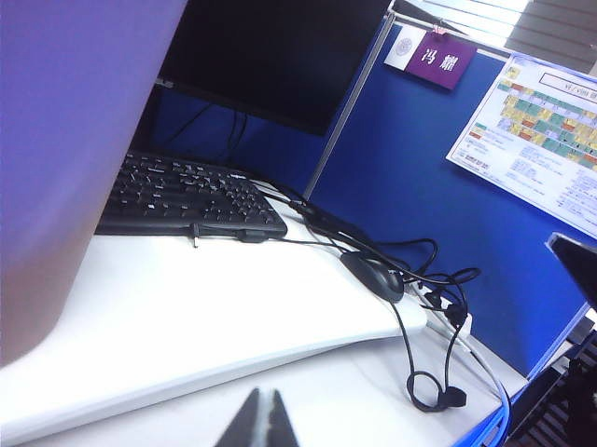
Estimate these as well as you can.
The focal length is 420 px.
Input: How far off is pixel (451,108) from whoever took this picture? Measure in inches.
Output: Seen from the camera, pixel (451,108) lies at a depth of 31.3 inches.
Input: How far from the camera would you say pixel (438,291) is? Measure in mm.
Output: Measured from the camera, pixel (438,291) is 722 millimetres away.
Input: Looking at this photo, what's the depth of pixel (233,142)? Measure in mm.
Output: From the lens, pixel (233,142) is about 792 millimetres away.
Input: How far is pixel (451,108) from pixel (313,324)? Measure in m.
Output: The straight-line distance between pixel (451,108) and pixel (313,324) is 0.544 metres.
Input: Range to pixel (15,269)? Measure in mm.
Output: Measured from the camera, pixel (15,269) is 209 millimetres away.
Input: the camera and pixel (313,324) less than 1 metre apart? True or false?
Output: true
